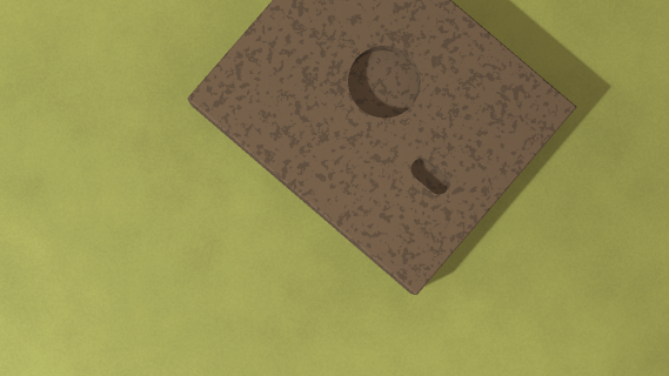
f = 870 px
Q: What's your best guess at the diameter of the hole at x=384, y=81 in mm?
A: 24
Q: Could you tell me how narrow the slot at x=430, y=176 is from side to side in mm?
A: 7
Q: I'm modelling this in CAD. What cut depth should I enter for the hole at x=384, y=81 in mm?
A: 7
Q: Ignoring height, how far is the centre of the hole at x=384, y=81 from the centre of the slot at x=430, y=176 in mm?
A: 34
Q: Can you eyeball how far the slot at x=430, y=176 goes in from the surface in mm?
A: 4
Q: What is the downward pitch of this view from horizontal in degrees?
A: 84
